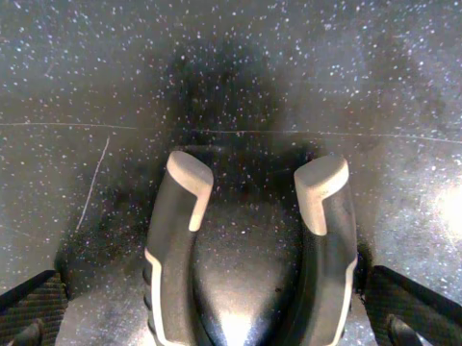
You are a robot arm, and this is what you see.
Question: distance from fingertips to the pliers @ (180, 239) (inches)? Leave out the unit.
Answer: 1.1

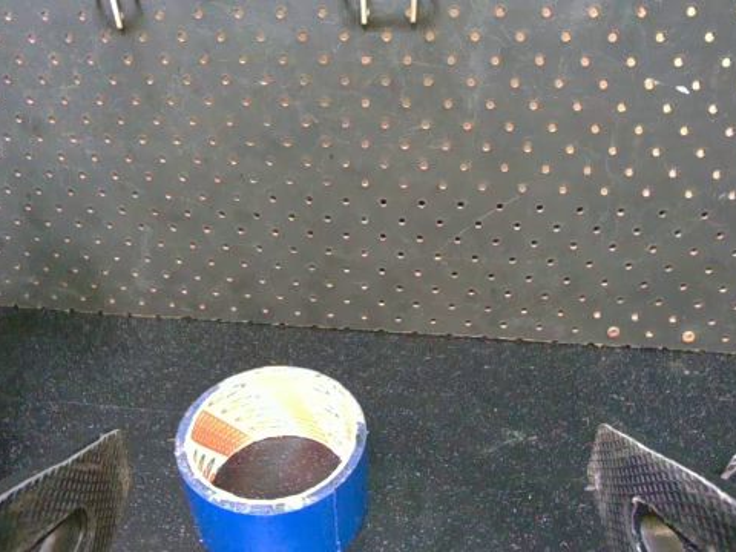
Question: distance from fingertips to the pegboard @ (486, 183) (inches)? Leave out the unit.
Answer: 10.0

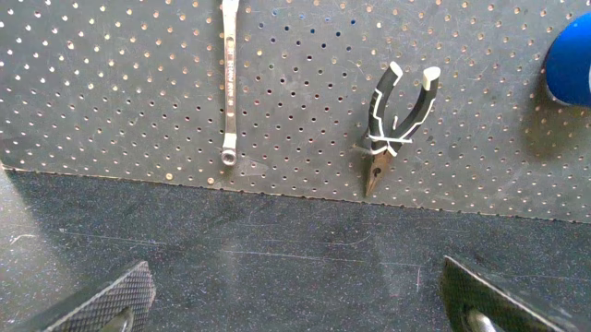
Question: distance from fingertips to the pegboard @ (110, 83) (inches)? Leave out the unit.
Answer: 12.6

